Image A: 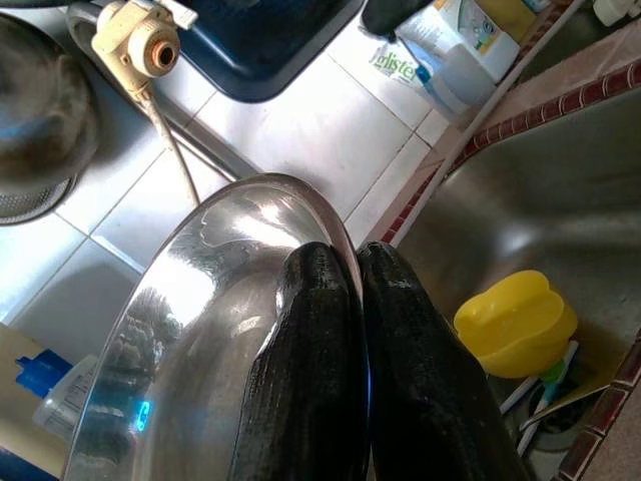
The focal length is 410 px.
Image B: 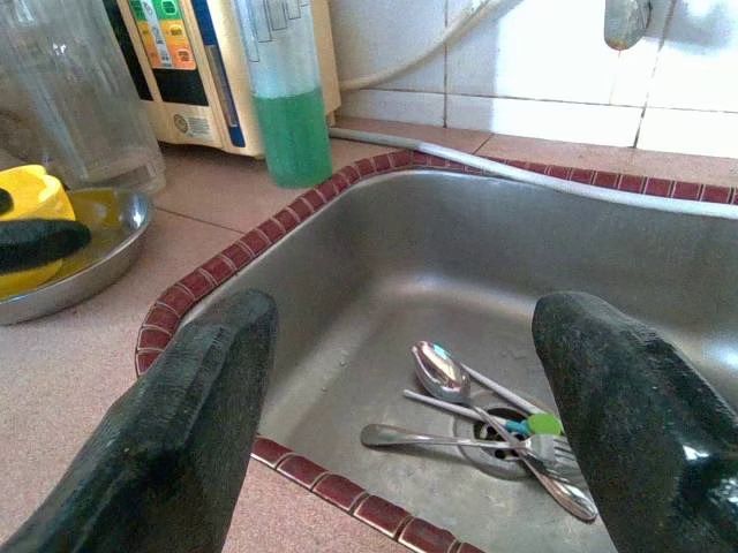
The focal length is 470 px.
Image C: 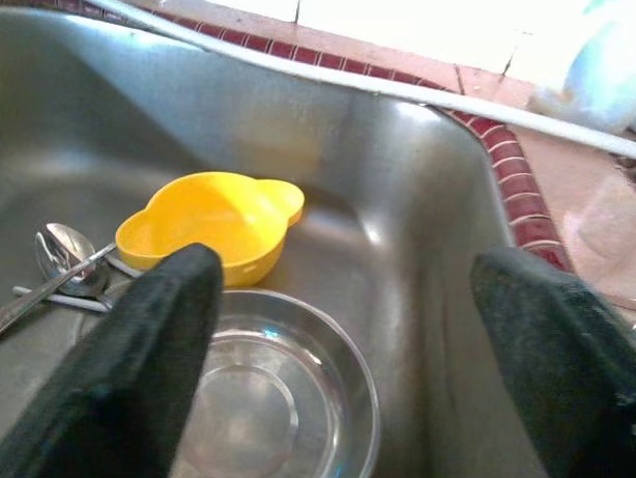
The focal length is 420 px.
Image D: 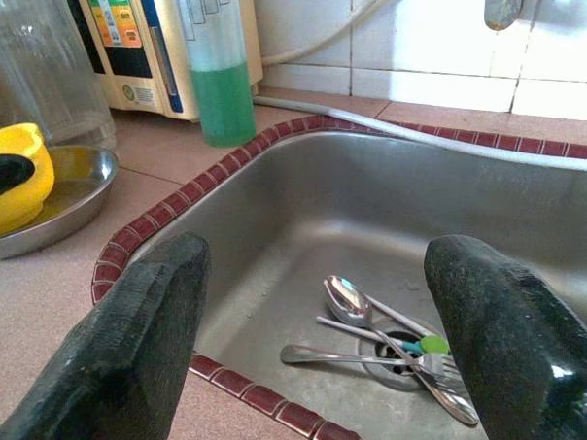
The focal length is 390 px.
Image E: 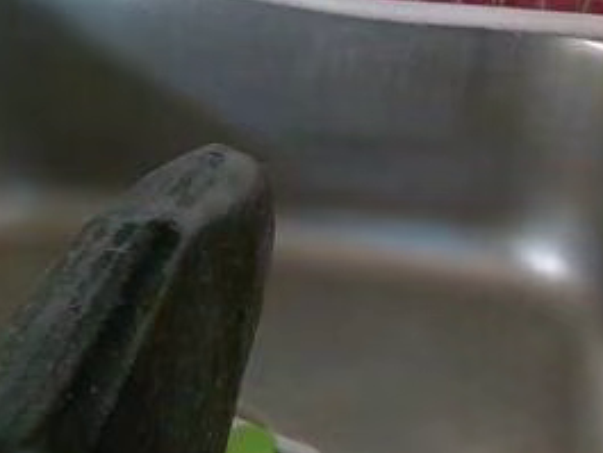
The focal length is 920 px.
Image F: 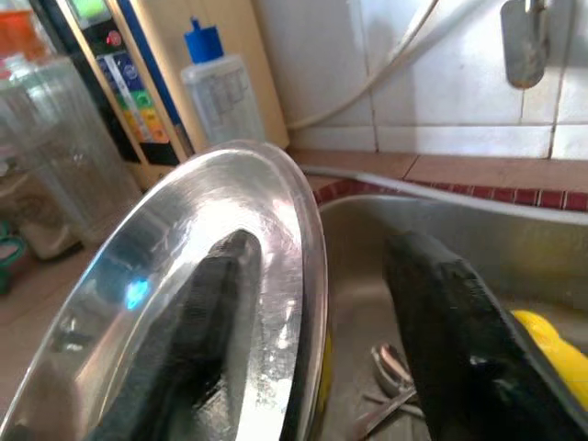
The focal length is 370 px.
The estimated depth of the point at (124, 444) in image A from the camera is 19 centimeters.
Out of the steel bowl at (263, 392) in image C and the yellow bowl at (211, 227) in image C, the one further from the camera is the yellow bowl.
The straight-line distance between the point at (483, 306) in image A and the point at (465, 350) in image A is 40 centimeters.
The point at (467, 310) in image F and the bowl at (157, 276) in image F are 17 centimeters apart.
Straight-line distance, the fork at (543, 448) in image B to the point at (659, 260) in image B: 18 centimeters.
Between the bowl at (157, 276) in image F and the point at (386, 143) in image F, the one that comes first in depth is the bowl at (157, 276) in image F.
